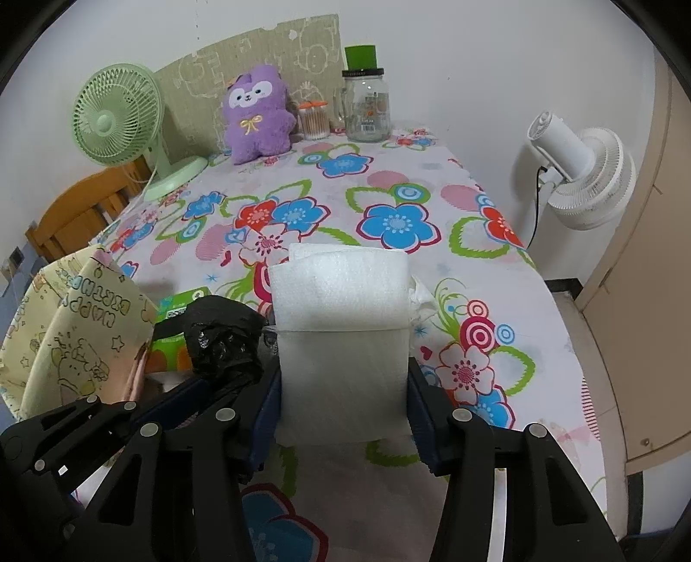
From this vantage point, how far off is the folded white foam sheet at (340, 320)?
10 cm
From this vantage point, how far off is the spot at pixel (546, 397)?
13 cm
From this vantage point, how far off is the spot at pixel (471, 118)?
47 cm
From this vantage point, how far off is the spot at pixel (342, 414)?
10 cm
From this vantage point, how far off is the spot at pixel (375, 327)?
10 cm
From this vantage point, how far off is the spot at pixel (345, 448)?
13 cm
